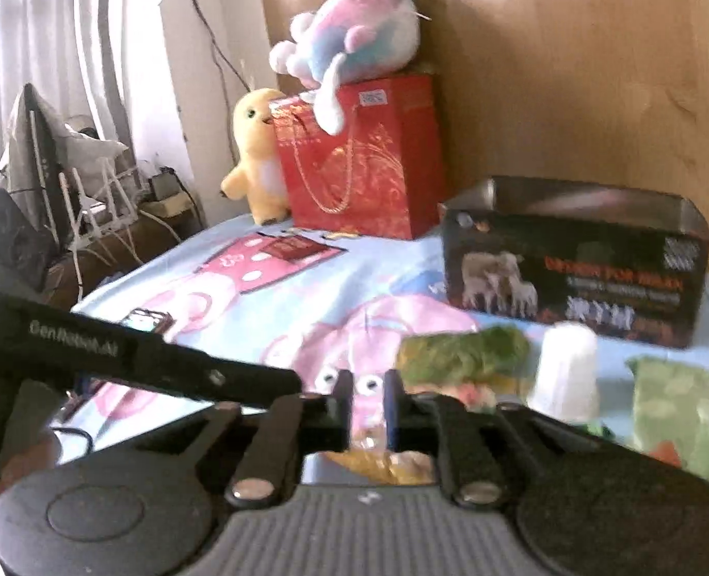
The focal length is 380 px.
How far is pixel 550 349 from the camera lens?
180mm

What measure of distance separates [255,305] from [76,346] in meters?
0.25

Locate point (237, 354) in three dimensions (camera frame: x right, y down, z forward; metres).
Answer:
(-0.094, 0.053, 0.295)

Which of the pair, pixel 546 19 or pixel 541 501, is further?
pixel 546 19

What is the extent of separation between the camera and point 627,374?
0.19 metres

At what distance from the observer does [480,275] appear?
0.28m

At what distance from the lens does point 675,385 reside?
0.480 ft

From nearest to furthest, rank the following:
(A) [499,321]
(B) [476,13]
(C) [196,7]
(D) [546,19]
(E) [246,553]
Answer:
1. (E) [246,553]
2. (A) [499,321]
3. (D) [546,19]
4. (B) [476,13]
5. (C) [196,7]

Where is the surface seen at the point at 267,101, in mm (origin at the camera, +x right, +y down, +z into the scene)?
(-132, -277, 519)

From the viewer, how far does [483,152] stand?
450 mm

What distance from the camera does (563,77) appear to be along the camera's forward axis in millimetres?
332

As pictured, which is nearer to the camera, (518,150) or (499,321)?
(499,321)

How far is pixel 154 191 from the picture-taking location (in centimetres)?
71.3

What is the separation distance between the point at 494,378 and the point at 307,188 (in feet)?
1.30

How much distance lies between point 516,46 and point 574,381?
1.242ft

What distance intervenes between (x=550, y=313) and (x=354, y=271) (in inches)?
8.01

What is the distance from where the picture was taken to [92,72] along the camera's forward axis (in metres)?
0.84

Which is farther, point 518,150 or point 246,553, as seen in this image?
point 518,150

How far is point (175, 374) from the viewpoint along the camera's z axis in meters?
0.13

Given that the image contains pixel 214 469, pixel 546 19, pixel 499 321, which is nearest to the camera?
pixel 214 469

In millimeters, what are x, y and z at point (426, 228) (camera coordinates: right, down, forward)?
(91, -75, 478)

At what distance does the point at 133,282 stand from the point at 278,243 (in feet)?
0.73

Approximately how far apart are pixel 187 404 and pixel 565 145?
17.92 inches
